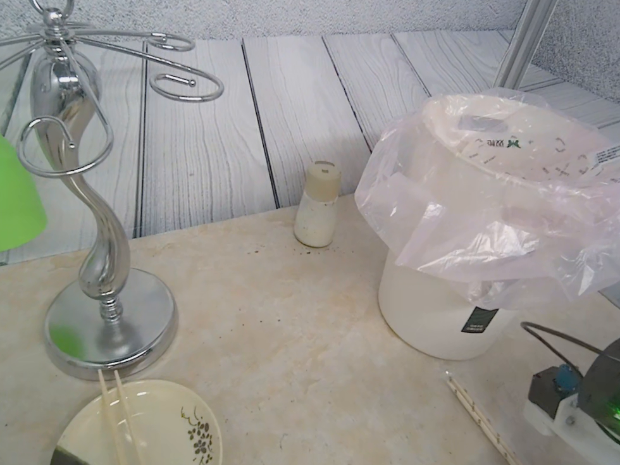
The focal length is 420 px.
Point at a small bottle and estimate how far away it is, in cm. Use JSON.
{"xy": [317, 203], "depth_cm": 60.3}
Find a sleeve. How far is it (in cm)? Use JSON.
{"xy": [498, 440], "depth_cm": 44.5}
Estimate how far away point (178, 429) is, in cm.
42.0
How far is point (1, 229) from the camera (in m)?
0.39
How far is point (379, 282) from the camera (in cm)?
60.2
